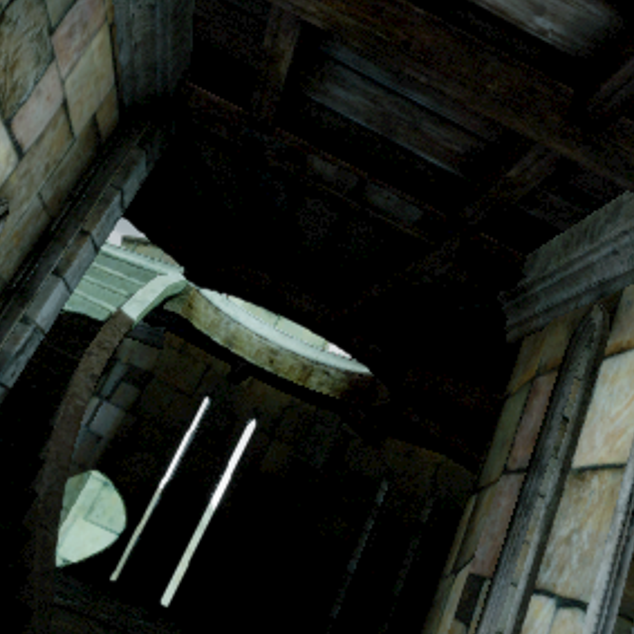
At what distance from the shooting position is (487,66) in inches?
137

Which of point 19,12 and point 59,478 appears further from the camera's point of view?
point 59,478

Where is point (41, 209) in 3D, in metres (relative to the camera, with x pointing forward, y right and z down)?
(4.30, -1.64, -0.67)

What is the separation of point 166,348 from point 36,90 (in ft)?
32.9

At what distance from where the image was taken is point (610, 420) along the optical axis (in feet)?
11.8

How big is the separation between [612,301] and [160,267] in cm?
768

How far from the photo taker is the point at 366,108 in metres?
4.56

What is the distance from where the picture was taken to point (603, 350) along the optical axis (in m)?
3.96

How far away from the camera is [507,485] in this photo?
440 cm

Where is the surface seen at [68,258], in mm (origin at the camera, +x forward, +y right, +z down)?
(4749, -1626, -413)

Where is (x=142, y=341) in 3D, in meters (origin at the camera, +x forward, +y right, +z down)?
(13.50, -3.21, 0.36)

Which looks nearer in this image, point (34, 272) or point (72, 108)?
point (72, 108)

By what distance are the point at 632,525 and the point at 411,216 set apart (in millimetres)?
2692

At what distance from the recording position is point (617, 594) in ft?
9.79

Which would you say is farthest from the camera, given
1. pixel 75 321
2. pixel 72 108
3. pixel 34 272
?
pixel 75 321

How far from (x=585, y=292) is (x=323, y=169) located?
6.46 ft

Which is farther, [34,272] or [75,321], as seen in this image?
[75,321]

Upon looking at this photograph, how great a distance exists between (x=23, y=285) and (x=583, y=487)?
3.45 m

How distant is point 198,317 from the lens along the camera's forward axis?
34.0 ft

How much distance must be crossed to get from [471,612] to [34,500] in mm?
4700

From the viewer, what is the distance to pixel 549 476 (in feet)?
13.2

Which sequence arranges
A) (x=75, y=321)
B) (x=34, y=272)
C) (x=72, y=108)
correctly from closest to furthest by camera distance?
(x=72, y=108) < (x=34, y=272) < (x=75, y=321)

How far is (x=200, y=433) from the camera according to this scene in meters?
13.2
